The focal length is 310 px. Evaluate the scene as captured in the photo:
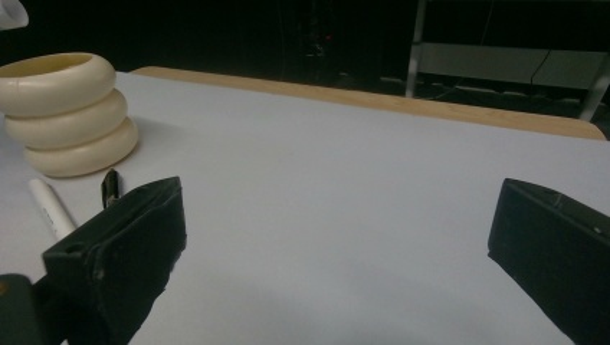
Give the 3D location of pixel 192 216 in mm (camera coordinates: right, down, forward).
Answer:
(-91, 36, 253)

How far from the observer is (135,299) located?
0.066 meters

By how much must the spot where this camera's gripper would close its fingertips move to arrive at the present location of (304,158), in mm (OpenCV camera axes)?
(-9, -20, 201)

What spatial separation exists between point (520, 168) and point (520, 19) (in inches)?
65.52

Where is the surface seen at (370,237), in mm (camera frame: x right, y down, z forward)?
(47, 47, 224)

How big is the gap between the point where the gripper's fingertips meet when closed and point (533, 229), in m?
0.060

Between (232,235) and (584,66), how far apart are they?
168.7 centimetres

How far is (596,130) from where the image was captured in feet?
1.185

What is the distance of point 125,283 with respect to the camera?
2.46 inches

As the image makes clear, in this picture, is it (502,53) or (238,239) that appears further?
(502,53)

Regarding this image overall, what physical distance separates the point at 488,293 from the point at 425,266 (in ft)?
0.123

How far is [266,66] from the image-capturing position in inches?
62.82

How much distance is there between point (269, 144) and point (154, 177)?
11.9 cm

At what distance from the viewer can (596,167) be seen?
0.904ft

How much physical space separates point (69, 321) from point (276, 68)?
1.621 meters

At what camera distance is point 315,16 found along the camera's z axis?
185.9cm

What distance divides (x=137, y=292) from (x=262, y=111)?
361 mm

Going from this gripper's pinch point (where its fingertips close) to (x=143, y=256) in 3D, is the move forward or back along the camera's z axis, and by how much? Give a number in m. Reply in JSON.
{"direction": "back", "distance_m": 0.045}

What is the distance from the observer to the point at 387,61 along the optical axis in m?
1.814

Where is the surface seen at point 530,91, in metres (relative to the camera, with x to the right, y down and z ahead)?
(1.263, -0.453, 1.739)

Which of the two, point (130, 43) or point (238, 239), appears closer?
point (238, 239)

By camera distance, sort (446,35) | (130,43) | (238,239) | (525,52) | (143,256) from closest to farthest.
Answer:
(143,256), (238,239), (130,43), (525,52), (446,35)

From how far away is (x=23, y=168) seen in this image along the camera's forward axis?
0.327m

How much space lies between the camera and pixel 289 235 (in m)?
0.231

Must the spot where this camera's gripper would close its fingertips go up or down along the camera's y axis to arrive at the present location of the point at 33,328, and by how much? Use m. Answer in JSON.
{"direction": "down", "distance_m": 0.017}

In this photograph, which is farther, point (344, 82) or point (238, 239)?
point (344, 82)

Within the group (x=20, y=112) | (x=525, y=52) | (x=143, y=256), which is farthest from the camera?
(x=525, y=52)
